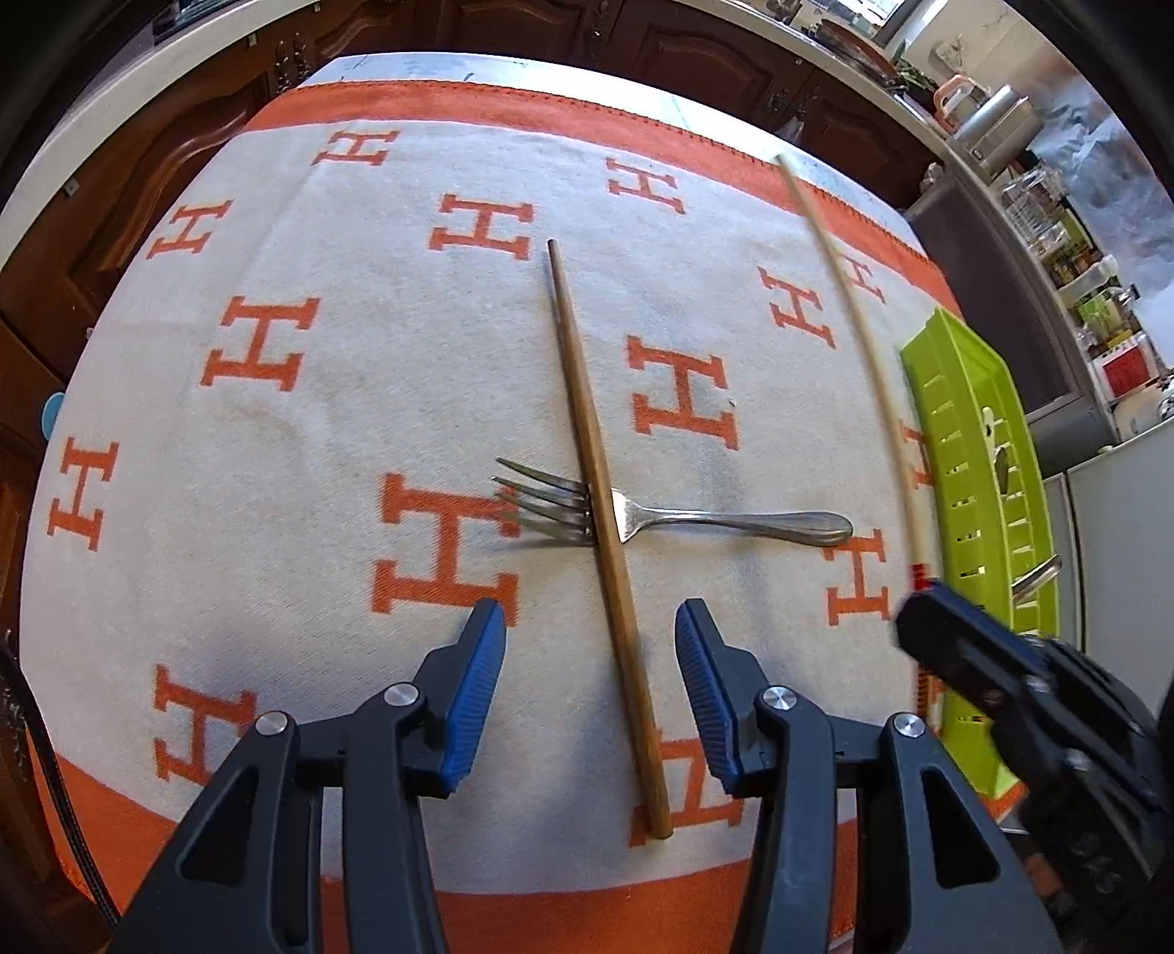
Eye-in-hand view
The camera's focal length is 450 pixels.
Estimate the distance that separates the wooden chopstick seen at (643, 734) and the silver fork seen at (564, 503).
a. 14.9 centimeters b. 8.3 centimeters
b
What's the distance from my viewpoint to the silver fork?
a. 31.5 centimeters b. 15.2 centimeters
b
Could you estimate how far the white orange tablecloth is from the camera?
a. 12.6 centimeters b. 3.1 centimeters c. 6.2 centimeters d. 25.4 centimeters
a
